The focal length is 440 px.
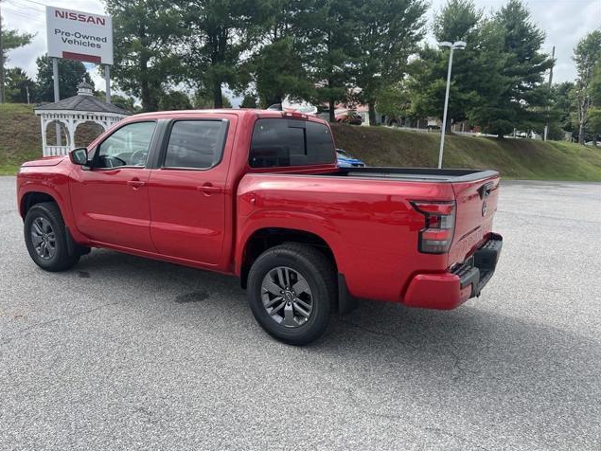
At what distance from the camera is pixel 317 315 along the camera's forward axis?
3.34 meters

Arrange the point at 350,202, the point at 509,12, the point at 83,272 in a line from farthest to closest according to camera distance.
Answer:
the point at 509,12, the point at 83,272, the point at 350,202

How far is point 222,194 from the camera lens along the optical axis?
3.69 metres

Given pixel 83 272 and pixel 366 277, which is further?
pixel 83 272

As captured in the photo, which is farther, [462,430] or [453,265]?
[453,265]

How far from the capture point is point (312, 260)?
332cm

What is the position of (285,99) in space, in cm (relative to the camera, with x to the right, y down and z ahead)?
(-89, -746, 2583)

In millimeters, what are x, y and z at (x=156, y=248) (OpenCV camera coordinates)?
(-1401, 226, 4256)

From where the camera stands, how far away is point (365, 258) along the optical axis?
3065mm

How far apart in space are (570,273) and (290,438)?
518cm

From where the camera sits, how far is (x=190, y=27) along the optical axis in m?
21.3

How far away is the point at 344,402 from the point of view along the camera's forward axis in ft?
9.17

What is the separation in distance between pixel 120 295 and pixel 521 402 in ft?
12.3

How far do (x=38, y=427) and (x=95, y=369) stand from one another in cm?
64

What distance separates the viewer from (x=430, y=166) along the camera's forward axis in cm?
2885

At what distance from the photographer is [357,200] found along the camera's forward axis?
3.02m

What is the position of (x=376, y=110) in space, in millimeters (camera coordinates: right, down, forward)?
(5398, -8197, 31178)

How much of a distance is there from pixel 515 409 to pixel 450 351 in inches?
32.1

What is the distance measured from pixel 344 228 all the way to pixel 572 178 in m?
39.0

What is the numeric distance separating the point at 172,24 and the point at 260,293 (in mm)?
19265

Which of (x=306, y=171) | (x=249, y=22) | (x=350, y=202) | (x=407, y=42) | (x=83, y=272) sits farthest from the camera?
(x=407, y=42)

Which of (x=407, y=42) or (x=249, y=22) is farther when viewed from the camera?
(x=407, y=42)

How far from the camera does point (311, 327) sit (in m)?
3.37
